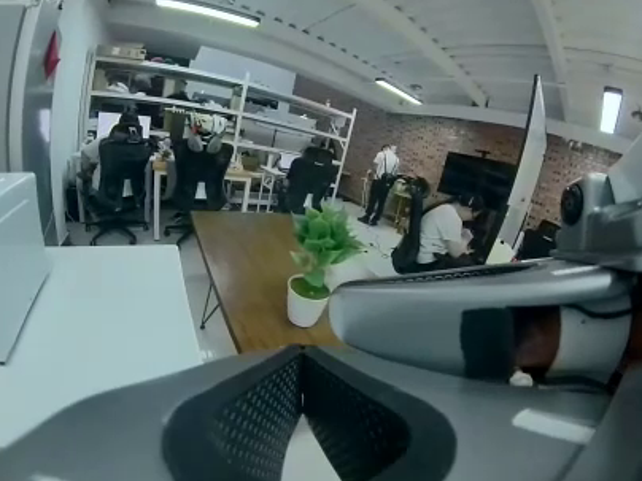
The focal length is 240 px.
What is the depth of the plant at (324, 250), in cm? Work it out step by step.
True size ≈ 12.9 cm
Edge pixels: (301, 250), (361, 250)
Size in the image = 361 − 301 = 60 px
Depth = focal length × true size ÷ size in the image = 240 × 12.9 ÷ 60 = 51.6 cm
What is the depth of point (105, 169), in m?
1.61
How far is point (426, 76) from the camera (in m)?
3.49
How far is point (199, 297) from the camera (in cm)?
159.9
